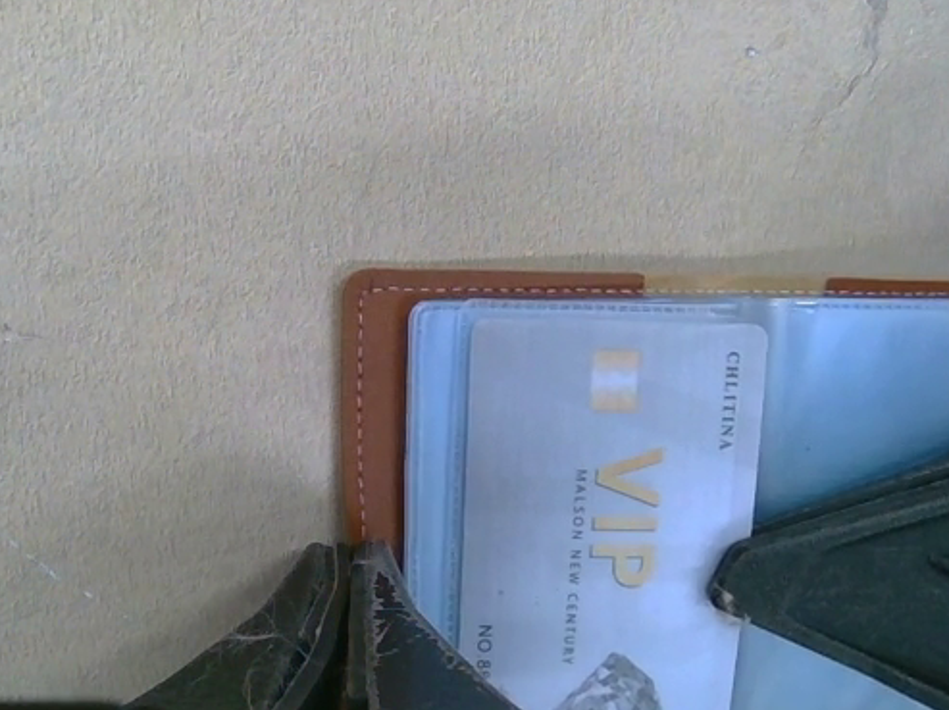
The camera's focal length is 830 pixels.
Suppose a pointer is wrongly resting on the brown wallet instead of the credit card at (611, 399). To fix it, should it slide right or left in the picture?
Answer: Right.
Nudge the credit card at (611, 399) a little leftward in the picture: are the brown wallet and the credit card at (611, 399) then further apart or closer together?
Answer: Closer together.
